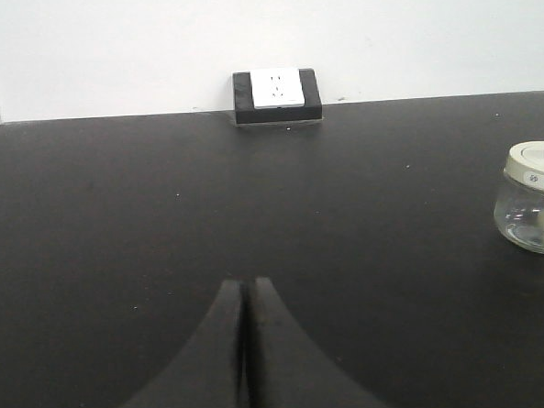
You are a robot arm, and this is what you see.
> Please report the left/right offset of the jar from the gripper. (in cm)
Estimate: 23.9 cm to the right.
